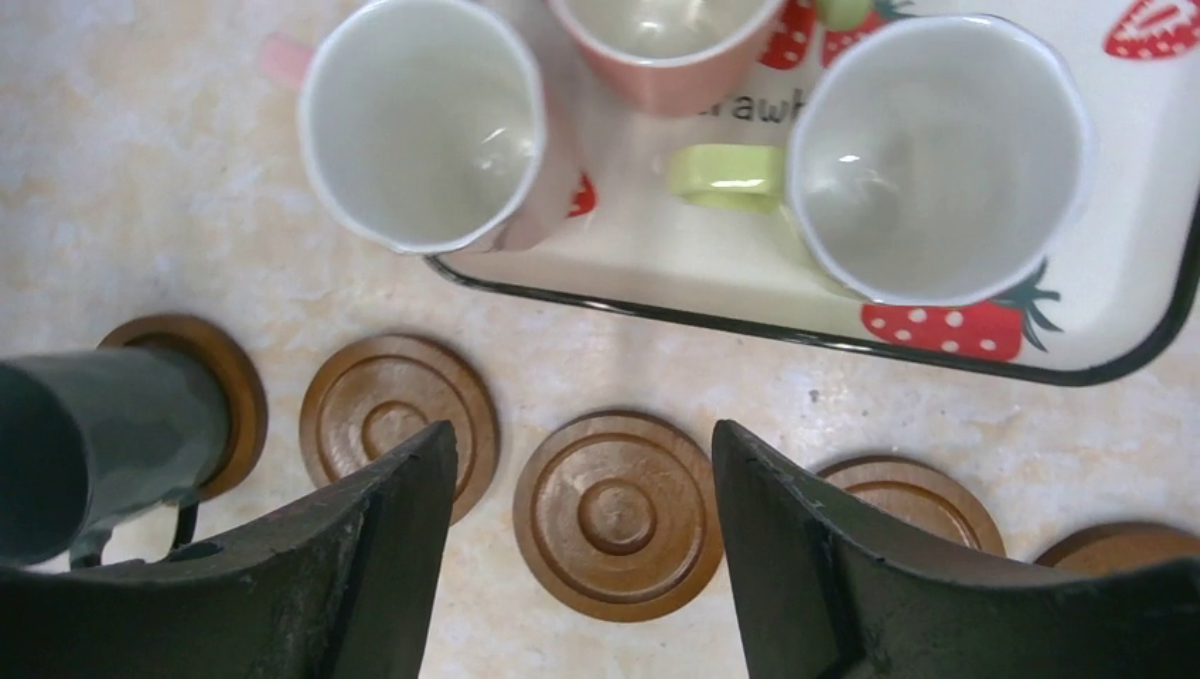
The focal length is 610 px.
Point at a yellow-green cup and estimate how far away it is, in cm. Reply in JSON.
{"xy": [934, 156], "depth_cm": 23.1}
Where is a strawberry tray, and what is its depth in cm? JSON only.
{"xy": [637, 275], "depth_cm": 30.3}
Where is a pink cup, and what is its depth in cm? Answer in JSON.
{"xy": [426, 129], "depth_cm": 23.6}
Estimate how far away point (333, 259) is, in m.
0.327
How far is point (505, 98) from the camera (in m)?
0.254
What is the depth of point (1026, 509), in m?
0.291
